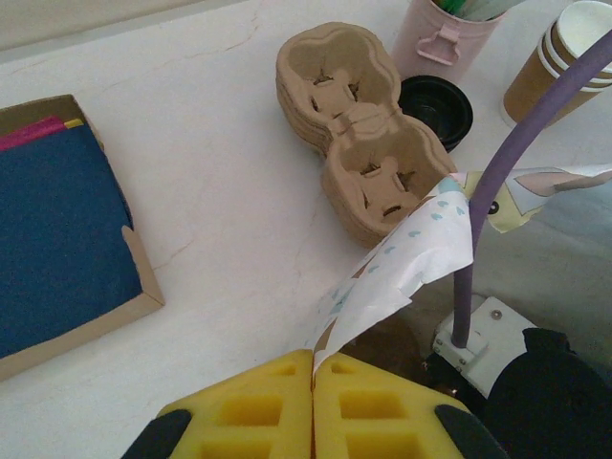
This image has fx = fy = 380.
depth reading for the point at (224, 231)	37 centimetres
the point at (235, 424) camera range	7 centimetres
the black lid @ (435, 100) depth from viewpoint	41 centimetres
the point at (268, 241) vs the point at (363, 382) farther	the point at (268, 241)
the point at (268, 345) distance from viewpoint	34 centimetres
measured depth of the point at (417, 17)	37 centimetres
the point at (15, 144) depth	35 centimetres
